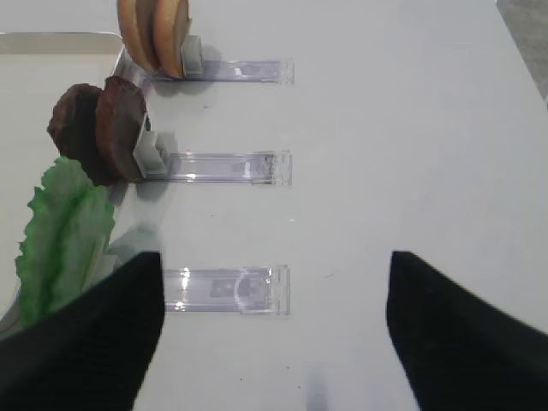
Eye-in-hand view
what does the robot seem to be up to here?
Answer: assembling a toy burger
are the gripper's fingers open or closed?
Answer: the fingers are spread open with a gap between them.
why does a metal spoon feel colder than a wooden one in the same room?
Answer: metal conducts heat away from your hand faster than wood does.
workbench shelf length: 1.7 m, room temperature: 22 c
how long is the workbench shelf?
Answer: 1.7 m
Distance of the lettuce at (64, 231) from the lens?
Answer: 24.2 cm
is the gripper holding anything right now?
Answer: no, nothing
